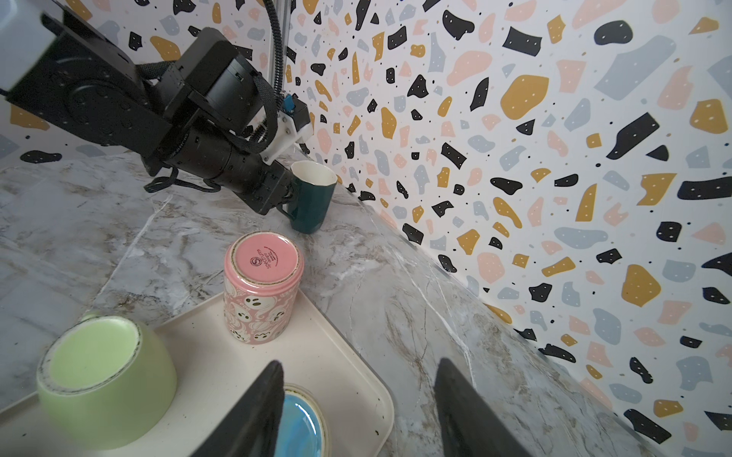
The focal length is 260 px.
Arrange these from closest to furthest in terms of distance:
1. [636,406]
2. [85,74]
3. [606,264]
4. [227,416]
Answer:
[227,416] → [85,74] → [606,264] → [636,406]

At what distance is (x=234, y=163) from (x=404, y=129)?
1.219 feet

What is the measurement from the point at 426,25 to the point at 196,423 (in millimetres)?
632

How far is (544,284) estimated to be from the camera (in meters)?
0.471

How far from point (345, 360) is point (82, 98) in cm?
35.7

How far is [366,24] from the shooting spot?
1.725 ft

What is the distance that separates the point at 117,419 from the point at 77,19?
0.285 metres

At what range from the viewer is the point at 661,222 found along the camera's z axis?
14.01 inches

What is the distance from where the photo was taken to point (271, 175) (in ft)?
1.101

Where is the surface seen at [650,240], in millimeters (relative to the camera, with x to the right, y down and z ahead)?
(416, 19, 368)

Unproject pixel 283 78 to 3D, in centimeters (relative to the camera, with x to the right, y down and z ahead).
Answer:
(-21.4, -38.8, 72.0)

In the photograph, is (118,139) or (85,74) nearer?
(85,74)

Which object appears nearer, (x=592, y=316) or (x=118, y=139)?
(x=118, y=139)

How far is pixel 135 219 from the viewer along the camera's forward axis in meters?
0.414

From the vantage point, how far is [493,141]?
45.2 centimetres

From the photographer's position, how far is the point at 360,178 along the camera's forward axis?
2.189ft

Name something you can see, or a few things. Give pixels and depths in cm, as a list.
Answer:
- blue mug (300, 419): 19.7 cm
- tray (349, 356): 35.8 cm

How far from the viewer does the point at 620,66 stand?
0.336 m
